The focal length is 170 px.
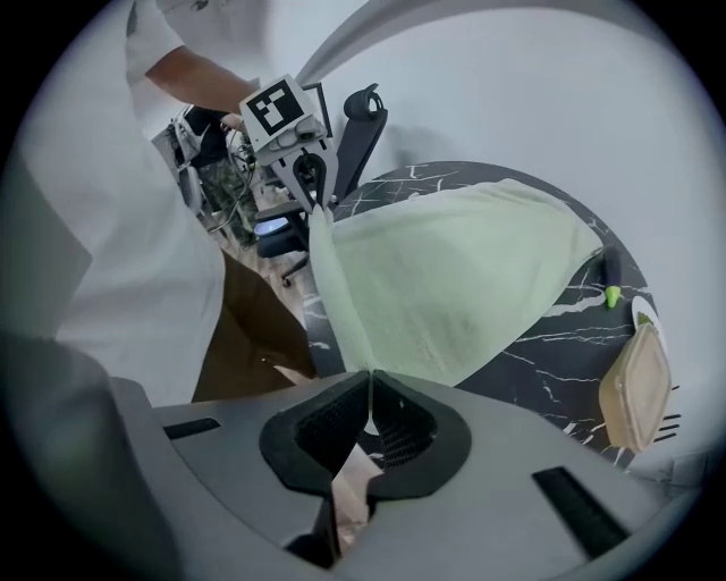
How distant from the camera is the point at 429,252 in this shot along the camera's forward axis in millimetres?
232

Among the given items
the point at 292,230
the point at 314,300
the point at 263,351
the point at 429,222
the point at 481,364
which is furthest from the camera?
the point at 292,230

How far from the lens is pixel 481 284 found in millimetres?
190

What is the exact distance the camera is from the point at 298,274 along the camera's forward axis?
4.053ft

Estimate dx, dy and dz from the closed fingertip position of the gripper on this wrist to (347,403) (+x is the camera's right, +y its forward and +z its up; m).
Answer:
(-0.004, -0.027, -0.007)

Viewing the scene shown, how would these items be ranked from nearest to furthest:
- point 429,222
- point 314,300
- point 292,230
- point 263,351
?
point 314,300 → point 429,222 → point 263,351 → point 292,230

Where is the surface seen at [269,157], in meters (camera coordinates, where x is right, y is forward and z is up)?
(-0.138, 0.181, 0.182)

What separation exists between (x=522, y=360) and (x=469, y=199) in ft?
1.015

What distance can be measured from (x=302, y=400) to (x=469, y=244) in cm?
26.9

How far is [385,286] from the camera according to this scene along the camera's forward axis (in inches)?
8.27

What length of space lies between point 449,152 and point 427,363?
934 millimetres

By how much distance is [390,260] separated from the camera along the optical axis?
23.3cm

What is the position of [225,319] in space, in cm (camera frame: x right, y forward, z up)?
(-21.6, 21.0, -4.6)

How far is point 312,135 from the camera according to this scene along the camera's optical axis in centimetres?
18.1

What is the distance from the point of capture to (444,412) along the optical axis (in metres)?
0.057

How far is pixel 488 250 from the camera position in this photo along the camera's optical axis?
0.720 ft

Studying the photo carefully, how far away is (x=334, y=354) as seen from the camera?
0.176 meters

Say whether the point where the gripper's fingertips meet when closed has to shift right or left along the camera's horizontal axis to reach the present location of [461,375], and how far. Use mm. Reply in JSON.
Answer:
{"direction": "right", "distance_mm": 95}

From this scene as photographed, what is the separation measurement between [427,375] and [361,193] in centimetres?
39.6

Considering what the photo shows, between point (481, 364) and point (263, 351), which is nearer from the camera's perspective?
point (481, 364)

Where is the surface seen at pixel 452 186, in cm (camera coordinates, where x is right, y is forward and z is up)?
(19.7, 34.9, 24.4)

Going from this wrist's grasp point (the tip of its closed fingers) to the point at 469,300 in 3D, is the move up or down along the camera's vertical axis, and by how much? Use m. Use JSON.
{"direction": "up", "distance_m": 0.040}

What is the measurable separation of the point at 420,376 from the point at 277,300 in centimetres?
40.6

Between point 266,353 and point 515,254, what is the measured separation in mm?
608

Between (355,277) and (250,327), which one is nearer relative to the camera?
(355,277)

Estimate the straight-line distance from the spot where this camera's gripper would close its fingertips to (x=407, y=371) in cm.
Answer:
6.8
